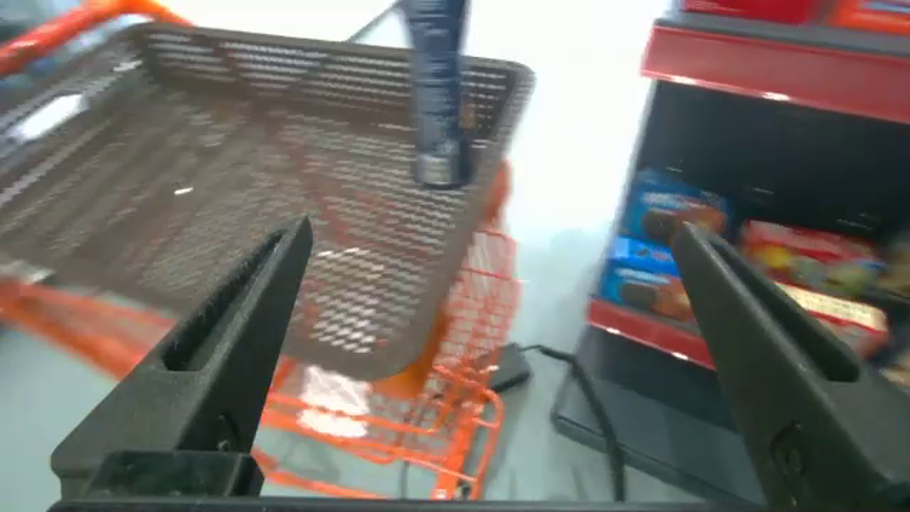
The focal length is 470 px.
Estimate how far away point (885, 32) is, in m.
0.327
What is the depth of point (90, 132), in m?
0.559
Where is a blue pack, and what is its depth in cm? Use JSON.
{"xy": [668, 204], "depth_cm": 58.9}
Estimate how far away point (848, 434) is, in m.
0.067
